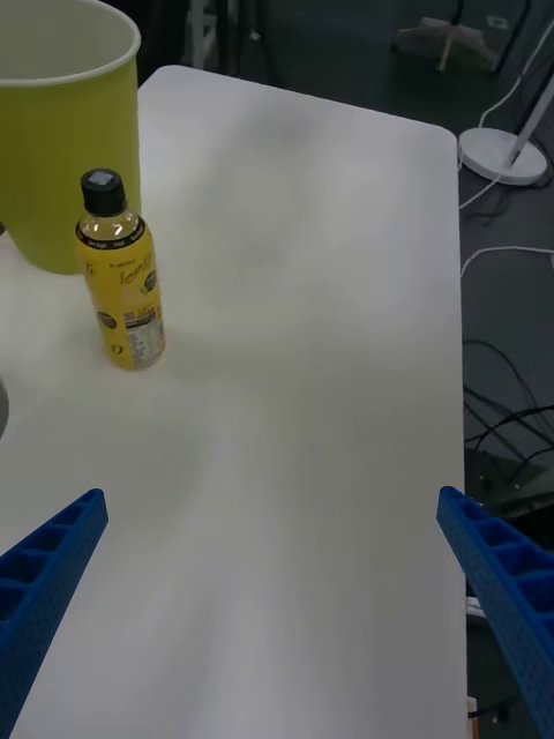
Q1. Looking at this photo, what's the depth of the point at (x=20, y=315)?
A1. 50.7 cm.

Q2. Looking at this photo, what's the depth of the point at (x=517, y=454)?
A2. 137.6 cm.

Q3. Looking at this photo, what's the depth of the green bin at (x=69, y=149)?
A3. 42.1 cm.

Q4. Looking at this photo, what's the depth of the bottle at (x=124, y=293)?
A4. 38.9 cm.

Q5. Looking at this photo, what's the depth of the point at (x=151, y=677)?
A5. 33.2 cm.

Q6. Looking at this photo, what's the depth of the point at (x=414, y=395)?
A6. 51.1 cm.

